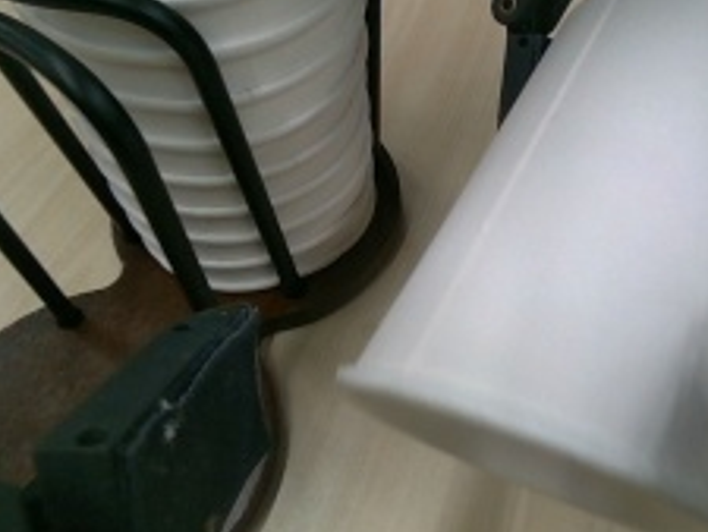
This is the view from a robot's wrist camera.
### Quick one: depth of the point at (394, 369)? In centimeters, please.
10.1 cm

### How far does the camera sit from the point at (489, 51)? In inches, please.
12.9 in

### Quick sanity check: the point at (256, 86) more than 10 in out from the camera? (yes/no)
no

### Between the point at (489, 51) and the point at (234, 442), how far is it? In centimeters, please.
27.9 cm

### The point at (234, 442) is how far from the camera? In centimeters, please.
9.3 cm

